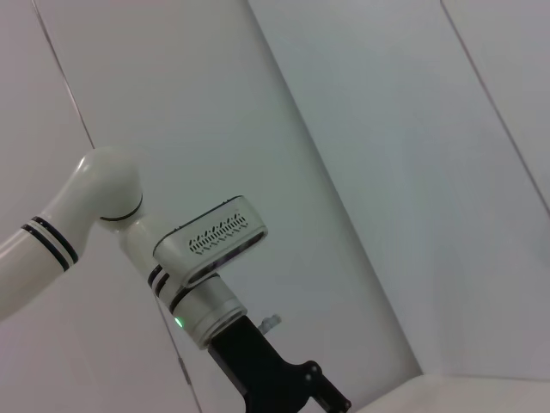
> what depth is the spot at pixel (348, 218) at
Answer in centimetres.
88.5 centimetres.
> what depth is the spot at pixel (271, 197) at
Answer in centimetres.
88.8 centimetres.
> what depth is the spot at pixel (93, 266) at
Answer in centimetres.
79.2 centimetres.
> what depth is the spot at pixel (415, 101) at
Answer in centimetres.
62.4 centimetres.
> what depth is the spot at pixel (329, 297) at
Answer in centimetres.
89.7 centimetres.
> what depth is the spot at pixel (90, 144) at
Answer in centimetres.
82.2 centimetres.
